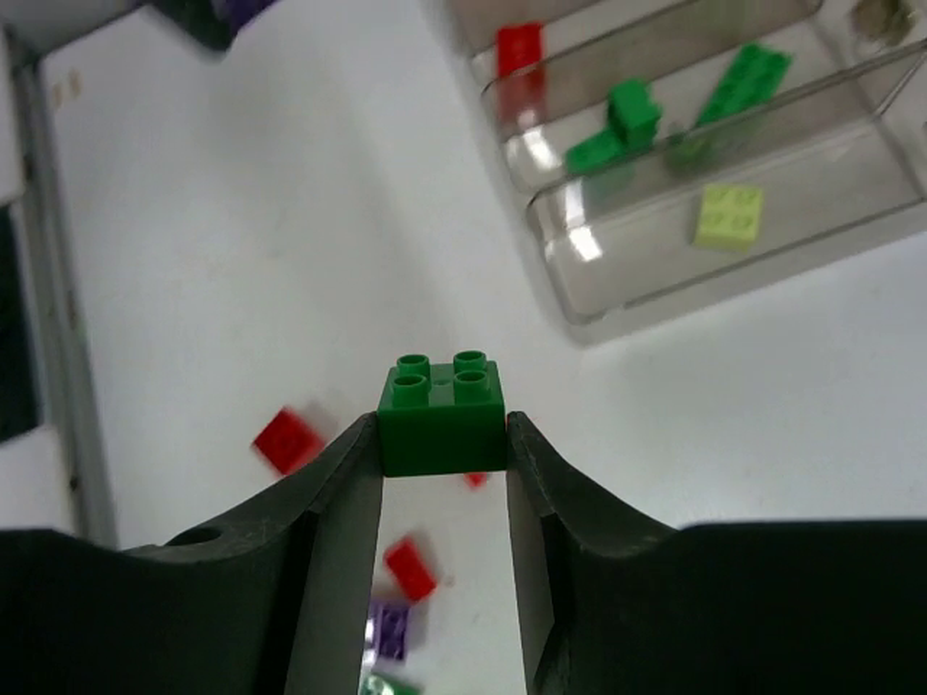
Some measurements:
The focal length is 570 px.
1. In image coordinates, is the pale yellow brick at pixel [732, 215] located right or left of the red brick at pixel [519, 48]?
right
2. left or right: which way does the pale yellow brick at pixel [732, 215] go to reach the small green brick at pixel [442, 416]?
left
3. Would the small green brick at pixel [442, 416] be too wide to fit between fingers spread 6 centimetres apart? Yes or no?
no
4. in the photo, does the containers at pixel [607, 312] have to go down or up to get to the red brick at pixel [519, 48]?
up
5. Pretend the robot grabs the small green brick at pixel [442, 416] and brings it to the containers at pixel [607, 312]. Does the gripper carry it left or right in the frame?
right
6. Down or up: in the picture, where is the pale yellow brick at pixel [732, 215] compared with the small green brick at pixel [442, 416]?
up
